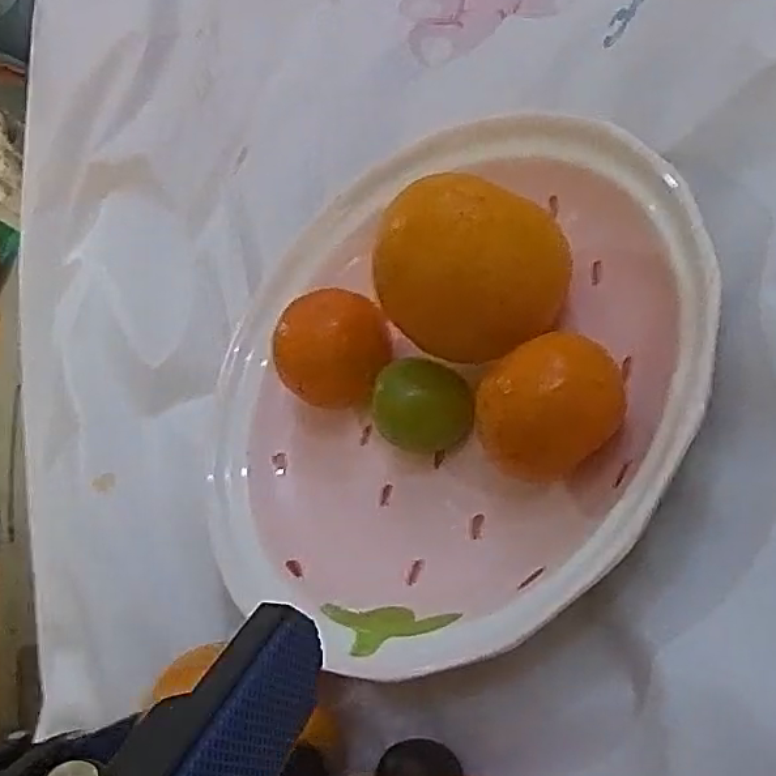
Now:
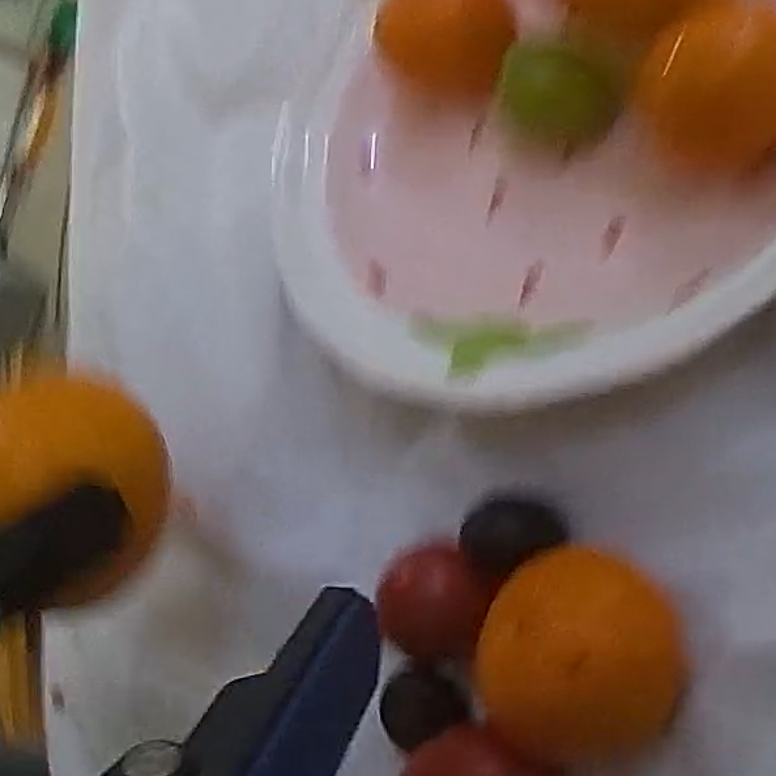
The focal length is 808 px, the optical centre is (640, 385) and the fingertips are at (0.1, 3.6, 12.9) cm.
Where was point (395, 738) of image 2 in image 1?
out of view
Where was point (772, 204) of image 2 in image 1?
[594, 499]
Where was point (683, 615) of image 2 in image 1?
out of view
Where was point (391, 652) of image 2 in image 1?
out of view
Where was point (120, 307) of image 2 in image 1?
[85, 583]
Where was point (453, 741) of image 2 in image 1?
out of view
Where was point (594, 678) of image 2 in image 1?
out of view
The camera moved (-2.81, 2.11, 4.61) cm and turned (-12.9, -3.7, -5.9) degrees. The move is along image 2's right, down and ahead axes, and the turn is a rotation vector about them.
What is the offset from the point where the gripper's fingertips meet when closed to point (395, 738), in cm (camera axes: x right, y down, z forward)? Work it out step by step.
Match in image 1: out of view, so can't triangulate
Depth by eye: about 17.5 cm
Right of the camera: about -5.9 cm
Down from the camera: about 8.5 cm
Offset = (right, down, depth) - fingertips = (-5.9, 8.5, 17.5) - (0.1, 3.6, 12.9) = (-6.0, 4.9, 4.6) cm
Is that point where the fingertips would close? no
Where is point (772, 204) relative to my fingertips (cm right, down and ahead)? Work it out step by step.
Match in image 1: (594, 499)
Lens distortion: small
With the camera's turn undone = (594, 499) rotated by (12.9, 3.7, 5.9) degrees = (644, 314)
Shift in x = 644 - 772 = -128 px
Pixels from centre = 644 - 640 = 4 px
Depth = (focal length * move right - pixels from centre * move ahead) / shift = (808 * (-2.81) - 4 * 4.61) / (-128) = (-2270.48 - 18.44) / (-128) = -2288.92 / (-128) = 17.9 cm
Right of the camera = (x - centre x) * depth / focal length = (772 - 640) * 17.9 / 808 = 2.9 cm
Down from the camera = (y - centre y) * depth / focal length = (204 - 385) * 17.9 / 808 = -4.0 cm
Offset = (right, down, depth) - fingertips = (2.9, -4.0, 17.9) - (0.1, 3.6, 12.9) = (2.8, -7.6, 5.0) cm
Is that point where the fingertips would close? no
